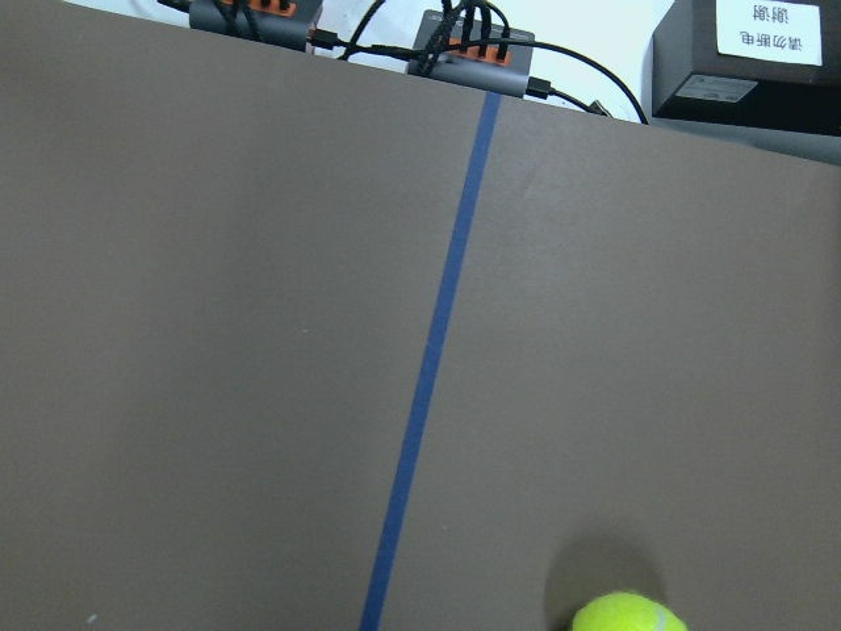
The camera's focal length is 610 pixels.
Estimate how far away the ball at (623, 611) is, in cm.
29.2
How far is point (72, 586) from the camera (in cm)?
32.4
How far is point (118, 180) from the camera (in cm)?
36.4
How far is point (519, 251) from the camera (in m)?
0.37
